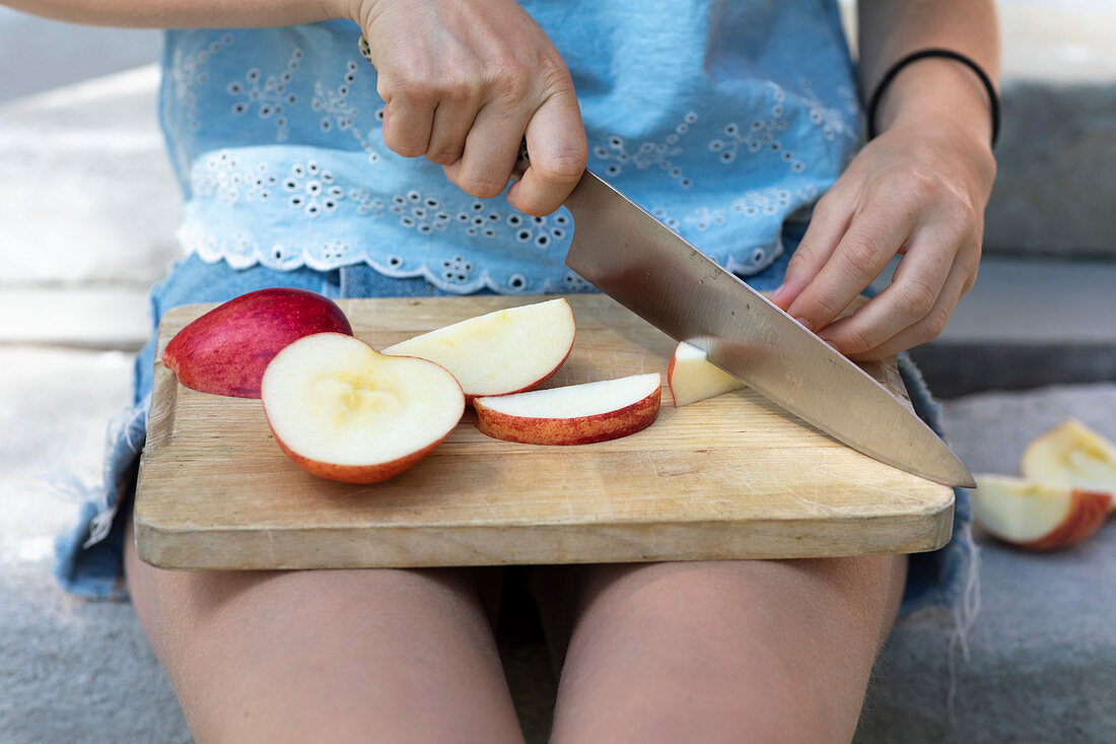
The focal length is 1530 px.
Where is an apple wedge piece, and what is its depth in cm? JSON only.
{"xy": [356, 407], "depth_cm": 53.4}
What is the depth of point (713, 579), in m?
0.524
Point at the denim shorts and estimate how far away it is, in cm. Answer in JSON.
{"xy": [216, 286], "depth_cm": 65.7}
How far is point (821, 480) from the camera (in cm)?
54.5
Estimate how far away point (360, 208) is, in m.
0.662
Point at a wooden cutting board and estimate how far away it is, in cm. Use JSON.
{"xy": [526, 485], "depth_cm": 53.4}
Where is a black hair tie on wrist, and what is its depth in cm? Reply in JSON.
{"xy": [923, 56], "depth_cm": 71.9}
